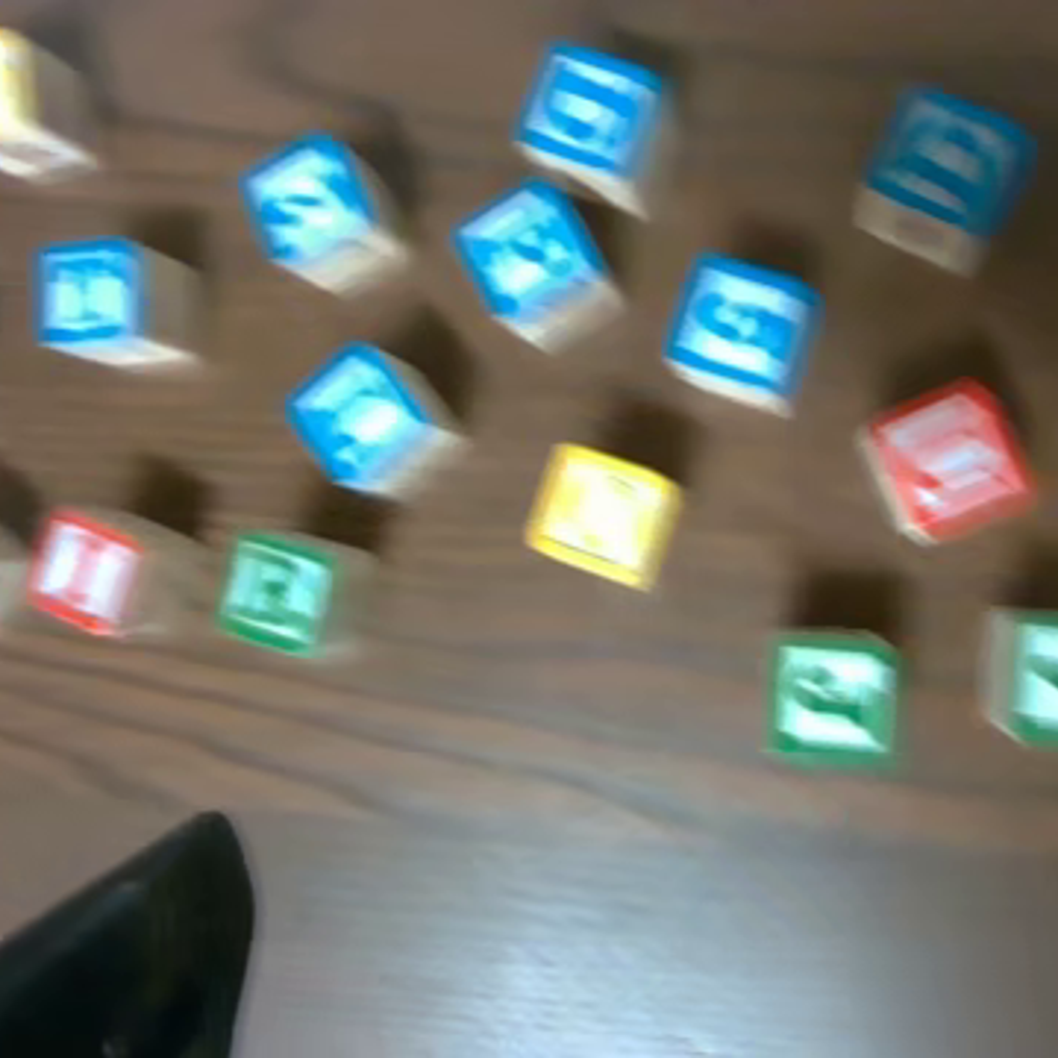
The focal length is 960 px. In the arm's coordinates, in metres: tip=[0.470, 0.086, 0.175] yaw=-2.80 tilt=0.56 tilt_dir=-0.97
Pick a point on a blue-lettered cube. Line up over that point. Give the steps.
Blue-lettered cube: pixel (742, 333)
Going straight down, the gripper lands at: (756, 717)
Error right in the picture ≈ 0.000 m
Error up in the picture ≈ 0.101 m
Picture right, in the arm's axes = (cos(yaw), sin(yaw)) = (cos(-2.80), sin(-2.80)) = (-0.942, -0.335)
Picture up, in the arm's axes = (-sin(yaw), cos(yaw)) = (0.335, -0.942)
Move = error right × picture right + error up × picture up = 0.000 × (-0.942, -0.335) + 0.101 × (0.335, -0.942) = (0.034, -0.095) m
Target = tip + move = (0.470, 0.086) + (0.034, -0.095) = (0.504, -0.009) m
Length of the move = √(0.034² + (-0.095)²) = 0.101 m
Already lined up (within 0.02 m)? 0.101 ≥ 0.02, so no
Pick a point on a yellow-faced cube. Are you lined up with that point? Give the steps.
Yellow-faced cube: pixel (606, 509)
Going straight down, the gripper lands at: (756, 717)
Error right in the picture ≈ -0.037 m
Error up in the picture ≈ 0.055 m
Picture right, in the arm's axes = (cos(yaw), sin(yaw)) = (cos(-2.80), sin(-2.80)) = (-0.942, -0.335)
Picture up, in the arm's axes = (-sin(yaw), cos(yaw)) = (0.335, -0.942)
Move = error right × picture right + error up × picture up = -0.037 × (-0.942, -0.335) + 0.055 × (0.335, -0.942) = (0.053, -0.039) m
Target = tip + move = (0.470, 0.086) + (0.053, -0.039) = (0.523, 0.047) m
Length of the move = √(0.053² + (-0.039)²) = 0.066 m
Lined up (within 0.02 m)? 0.066 ≥ 0.02, so no
